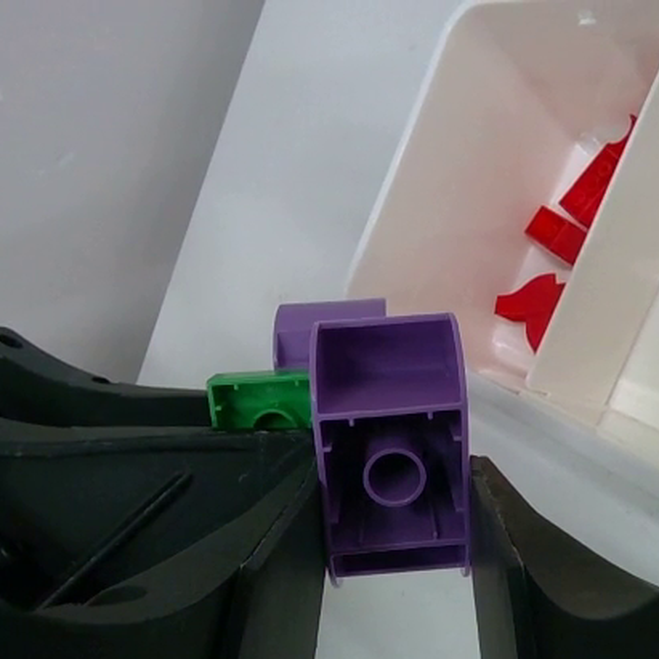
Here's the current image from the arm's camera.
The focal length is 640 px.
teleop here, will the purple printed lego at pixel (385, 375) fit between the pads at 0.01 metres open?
no

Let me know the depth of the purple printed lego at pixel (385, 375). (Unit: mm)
143 millimetres

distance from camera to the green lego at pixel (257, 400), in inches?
6.6 inches

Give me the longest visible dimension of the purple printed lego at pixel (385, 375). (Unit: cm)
5.6 centimetres

